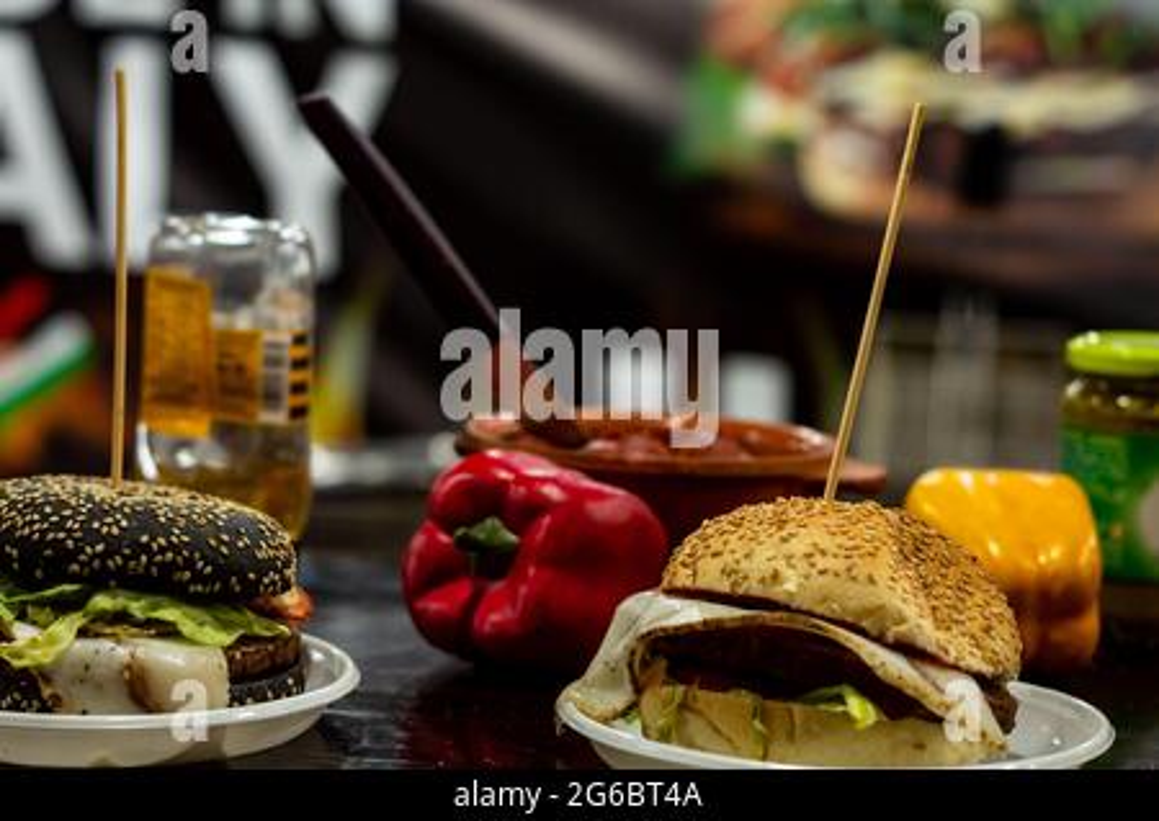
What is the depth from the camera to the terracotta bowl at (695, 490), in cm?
110.1
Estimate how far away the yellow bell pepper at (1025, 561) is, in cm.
108.4
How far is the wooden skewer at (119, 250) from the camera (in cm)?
96.3
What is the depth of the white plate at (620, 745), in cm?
90.3
